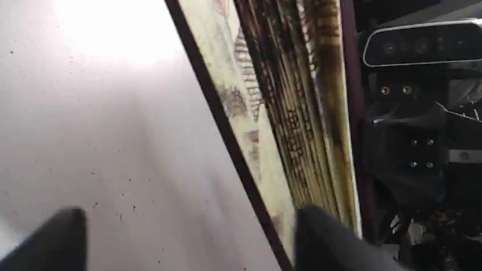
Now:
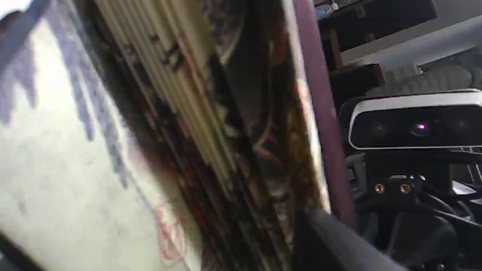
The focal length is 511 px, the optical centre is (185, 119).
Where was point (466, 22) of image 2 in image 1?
[470, 8]
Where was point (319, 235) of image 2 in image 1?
on the gripper
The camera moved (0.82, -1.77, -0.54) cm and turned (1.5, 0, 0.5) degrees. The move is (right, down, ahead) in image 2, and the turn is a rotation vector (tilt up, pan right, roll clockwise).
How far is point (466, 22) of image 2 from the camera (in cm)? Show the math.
In image 1: (470, 8)
Lens distortion: small
Without the rotation = (470, 8) rotated by (-1.5, 0, -0.5) degrees = (468, 19)
Parallax in y = 19 - 22 = -3 px, too small to triangulate
Depth by eye ~ 490.1 cm
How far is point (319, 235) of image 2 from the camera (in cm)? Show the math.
In image 1: it moves with the camera, so can't triangulate
Depth by eye ~ 10.0 cm
